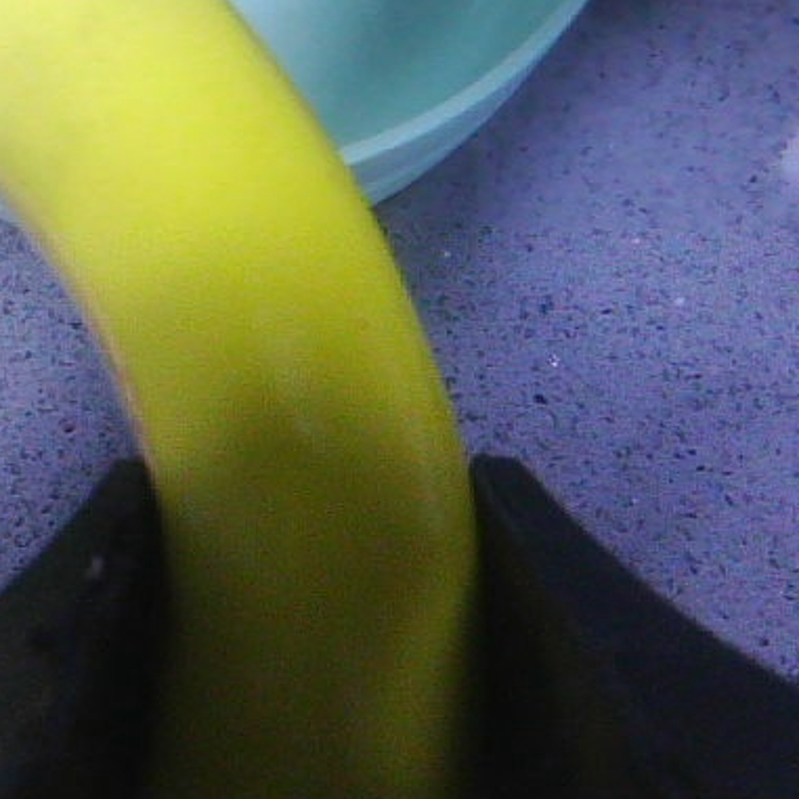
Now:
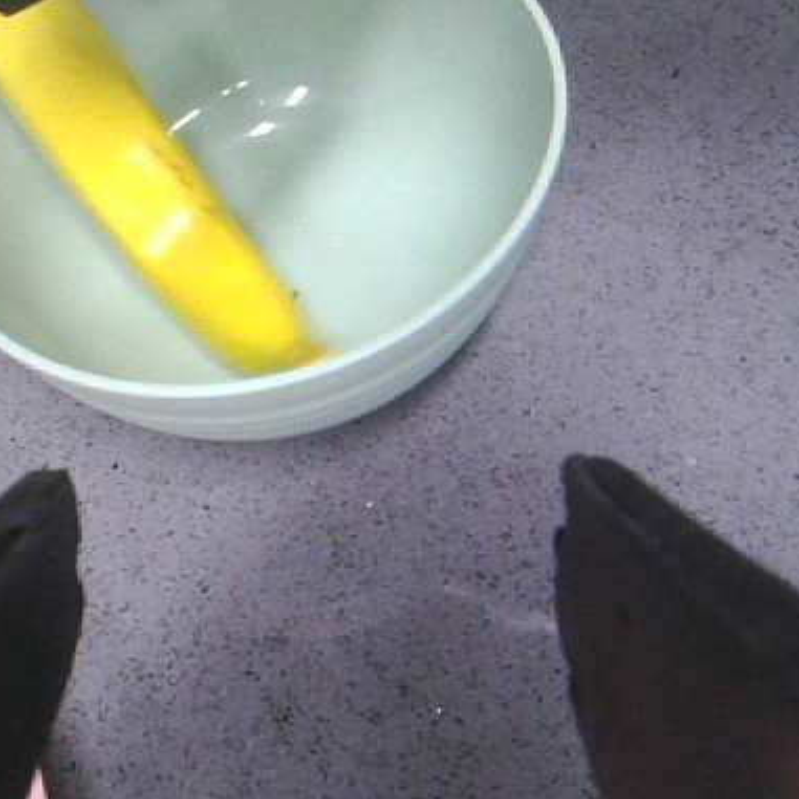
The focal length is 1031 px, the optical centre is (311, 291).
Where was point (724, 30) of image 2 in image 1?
out of view
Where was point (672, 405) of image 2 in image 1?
[663, 232]
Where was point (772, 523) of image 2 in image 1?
[768, 382]
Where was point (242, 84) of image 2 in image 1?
out of view
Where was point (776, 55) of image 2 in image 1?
out of view
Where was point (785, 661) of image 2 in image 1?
on the gripper
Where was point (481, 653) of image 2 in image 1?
hidden
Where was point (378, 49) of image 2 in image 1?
out of view
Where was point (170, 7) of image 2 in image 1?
out of view
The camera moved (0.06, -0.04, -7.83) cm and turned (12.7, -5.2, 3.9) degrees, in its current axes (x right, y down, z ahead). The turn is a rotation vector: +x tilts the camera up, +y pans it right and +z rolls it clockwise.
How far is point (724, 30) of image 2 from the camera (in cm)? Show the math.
Match in image 1: out of view, so can't triangulate
Depth by eye ≈ 44.7 cm
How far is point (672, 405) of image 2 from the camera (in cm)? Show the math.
Match in image 1: (663, 232)
Lens distortion: small
Corrected for the turn = (663, 232) rotated by (-12.7, 5.2, -3.9) degrees = (778, 436)
Disparity in x = 778 − 672 = 106 px
Pixels from centre = 778 − 311 = 467 px
Depth = (focal length × move right − pixels from centre × move ahead) / disparity = (1031 × 0.06 − 467 × (-7.83)) / 106 = (61.86 − (-3656.61)) / 106 = 3718.47 / 106 = 35.1 cm
